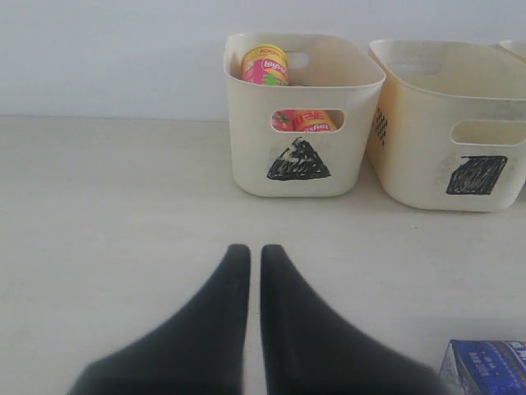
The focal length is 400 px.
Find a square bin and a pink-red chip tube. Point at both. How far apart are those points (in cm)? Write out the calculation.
Square bin: at (477, 174), depth ~ 44.4 cm
Pink-red chip tube: at (265, 63), depth ~ 56.1 cm
Difference in the image plane ~ 27.8 cm
Depth difference = 56.1 - 44.4 = 11.7 cm
Straight-line distance = sqrt(difference in the image plane**2 + depth difference**2) = sqrt(27.8**2 + 11.7**2) = 30.2 cm
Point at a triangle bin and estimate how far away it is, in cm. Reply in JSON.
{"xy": [299, 160], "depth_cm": 45.4}
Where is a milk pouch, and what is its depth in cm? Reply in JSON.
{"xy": [487, 366], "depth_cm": 25.9}
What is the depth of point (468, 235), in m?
0.446
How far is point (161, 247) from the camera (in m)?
0.412
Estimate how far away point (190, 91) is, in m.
0.657
